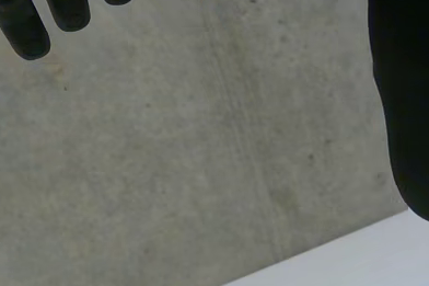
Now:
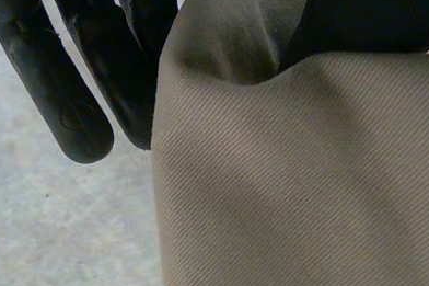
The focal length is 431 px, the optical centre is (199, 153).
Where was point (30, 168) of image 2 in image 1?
[141, 75]
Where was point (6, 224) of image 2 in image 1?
[105, 117]
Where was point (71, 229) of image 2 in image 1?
[157, 143]
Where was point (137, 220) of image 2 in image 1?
[215, 157]
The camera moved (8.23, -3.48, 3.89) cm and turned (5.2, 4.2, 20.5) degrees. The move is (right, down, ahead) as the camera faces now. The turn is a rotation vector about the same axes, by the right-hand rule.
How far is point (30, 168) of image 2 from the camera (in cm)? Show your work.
Match in image 1: (141, 75)
Lens distortion: small
With the camera's turn undone = (141, 75) rotated by (-5.2, -4.2, -20.5) degrees = (93, 144)
Parallax in x = 93 - 30 = 63 px
Pixels from centre = 93 - 199 = -106 px
Depth = (focal length * move right - pixels from centre * move ahead) / parallax = (431 * 8.23 - (-106) * 3.89) / 63 = (3547.13 - (-412.34)) / 63 = 3959.47 / 63 = 62.8 cm
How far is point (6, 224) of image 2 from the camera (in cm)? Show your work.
Match in image 1: (105, 117)
Lens distortion: small
With the camera's turn undone = (105, 117) rotated by (-5.2, -4.2, -20.5) degrees = (72, 197)
Parallax in x = 72 - 6 = 66 px
Pixels from centre = 72 - 199 = -127 px
Depth = (focal length * move right - pixels from centre * move ahead) / parallax = (431 * 8.23 - (-127) * 3.89) / 66 = (3547.13 - (-494.03)) / 66 = 4041.16 / 66 = 61.2 cm
